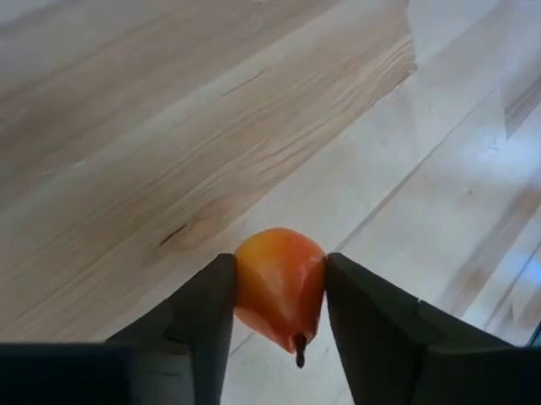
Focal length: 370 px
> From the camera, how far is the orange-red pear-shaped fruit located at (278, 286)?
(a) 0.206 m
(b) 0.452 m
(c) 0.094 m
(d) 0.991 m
(c) 0.094 m
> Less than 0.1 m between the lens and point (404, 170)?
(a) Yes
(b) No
(b) No
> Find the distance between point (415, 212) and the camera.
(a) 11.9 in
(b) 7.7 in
(b) 7.7 in
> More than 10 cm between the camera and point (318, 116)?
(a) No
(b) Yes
(b) Yes
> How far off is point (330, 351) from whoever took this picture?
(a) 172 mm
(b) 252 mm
(a) 172 mm
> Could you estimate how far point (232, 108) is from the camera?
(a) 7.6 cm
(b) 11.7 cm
(b) 11.7 cm
